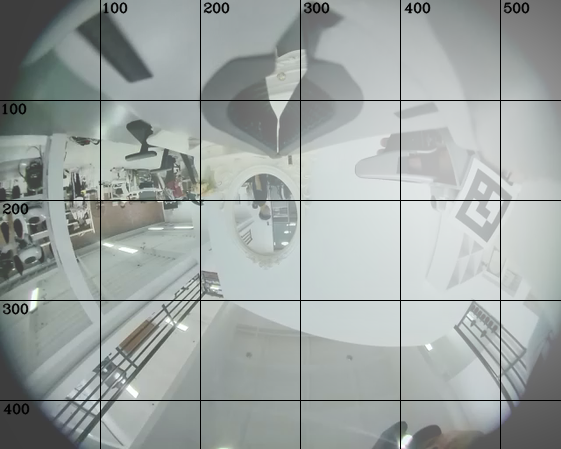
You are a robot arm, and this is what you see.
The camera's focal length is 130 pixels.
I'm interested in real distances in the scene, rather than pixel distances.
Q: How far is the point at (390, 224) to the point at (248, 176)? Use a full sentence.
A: The 3D distance between the point at (390, 224) and the point at (248, 176) comes to 954 millimetres.
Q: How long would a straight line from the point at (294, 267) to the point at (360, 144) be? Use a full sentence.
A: The straight-line distance between the point at (294, 267) and the point at (360, 144) is 900 millimetres.
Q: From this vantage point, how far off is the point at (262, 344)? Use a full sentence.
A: The distance between the camera and the point at (262, 344) comes out to 3304 millimetres.
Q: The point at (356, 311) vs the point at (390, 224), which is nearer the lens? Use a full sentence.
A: Comparing how far the point at (356, 311) and the point at (390, 224) are from the camera, the nearer is the point at (390, 224).
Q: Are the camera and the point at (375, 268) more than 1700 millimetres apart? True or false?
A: false
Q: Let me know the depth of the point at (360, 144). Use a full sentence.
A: The distance between the lens and the point at (360, 144) is 633 millimetres.
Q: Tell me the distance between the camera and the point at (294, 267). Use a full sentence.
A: The z-distance from the camera to the point at (294, 267) is 925 millimetres.
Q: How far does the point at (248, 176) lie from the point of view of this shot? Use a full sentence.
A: The point at (248, 176) appears at a camera distance of 834 millimetres.
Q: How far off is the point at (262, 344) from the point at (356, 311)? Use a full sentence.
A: The Euclidean distance from the point at (356, 311) to the point at (262, 344) measures 4098 millimetres.
